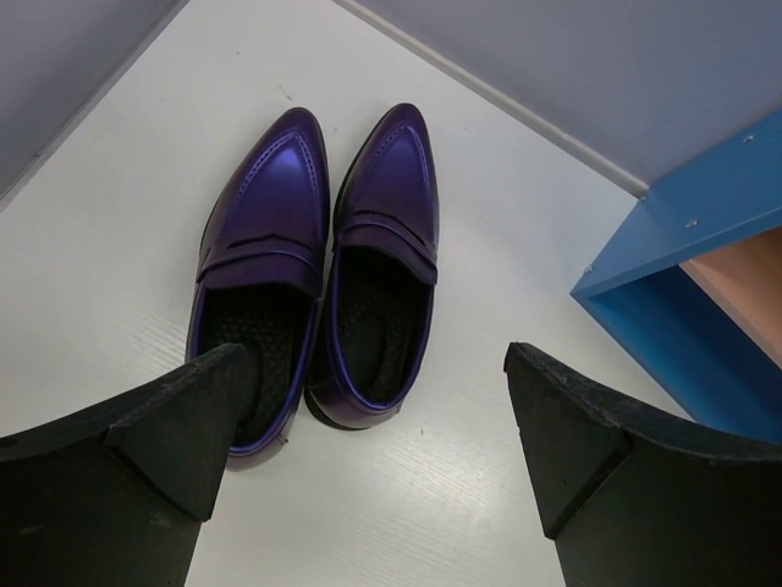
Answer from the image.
Question: Where does the purple shoe located at (259,284) sit, left or right, with respect to the gripper?
Answer: left

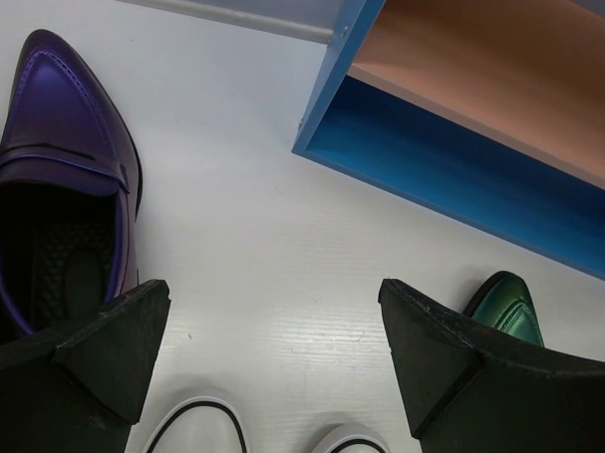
Question: Where does the purple shoe located at (65,181) sit, left or right, with respect to the gripper?
Answer: left

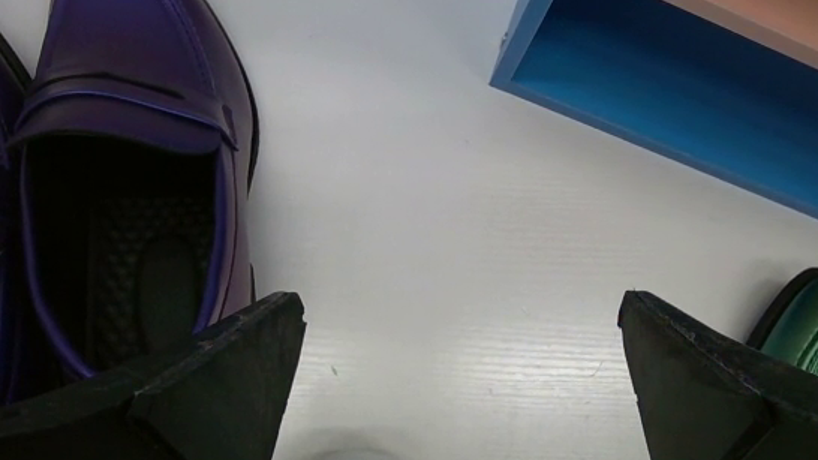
Question: Where does the glossy dark green loafer located at (811,328) sit, left or right, with respect to the gripper?
Answer: right

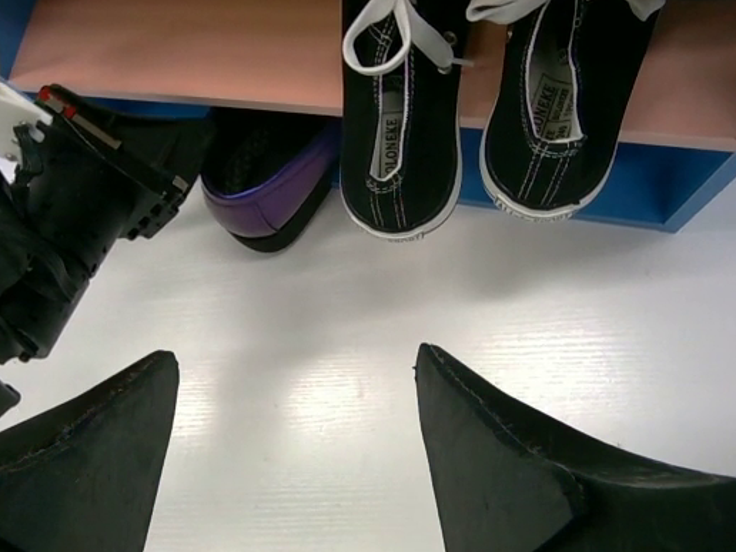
Question: Where does the sneaker located at (405,26) sit, left or right, with respect to the gripper?
Answer: right

